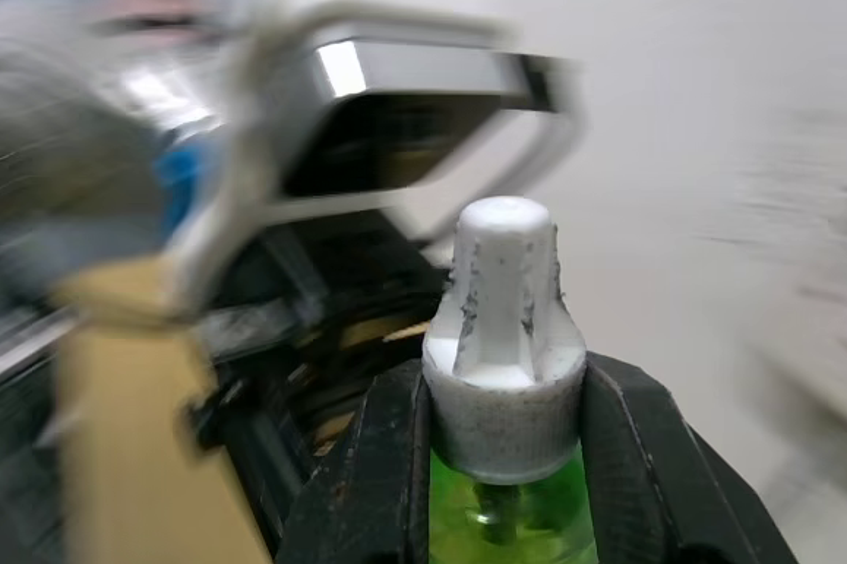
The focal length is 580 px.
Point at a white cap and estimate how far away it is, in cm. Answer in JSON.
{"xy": [503, 344], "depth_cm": 8.4}
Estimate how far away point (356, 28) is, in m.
0.098
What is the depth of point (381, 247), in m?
0.149
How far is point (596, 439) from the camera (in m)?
0.085
